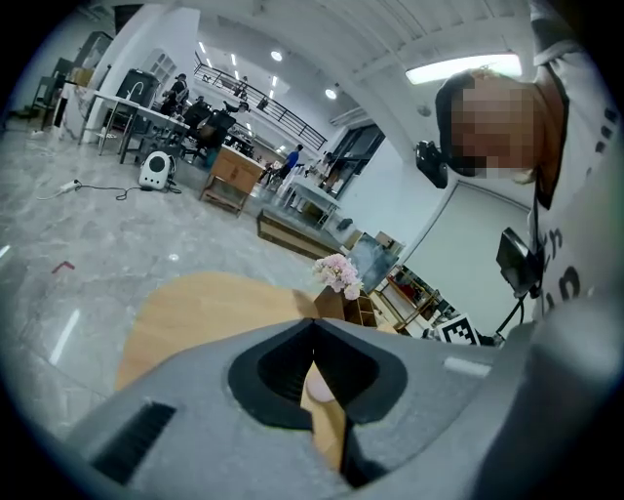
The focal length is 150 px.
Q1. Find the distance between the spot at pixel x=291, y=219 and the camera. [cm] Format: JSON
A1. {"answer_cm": 254.9}

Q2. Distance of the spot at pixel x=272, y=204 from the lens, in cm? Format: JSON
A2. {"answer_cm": 251.2}

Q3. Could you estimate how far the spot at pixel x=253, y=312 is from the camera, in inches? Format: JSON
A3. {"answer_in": 13.3}

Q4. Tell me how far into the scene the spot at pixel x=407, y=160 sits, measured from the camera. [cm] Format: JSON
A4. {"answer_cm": 262.7}

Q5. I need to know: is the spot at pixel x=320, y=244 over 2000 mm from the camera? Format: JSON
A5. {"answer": true}

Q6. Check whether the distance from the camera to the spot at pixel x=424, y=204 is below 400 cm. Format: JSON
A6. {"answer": true}

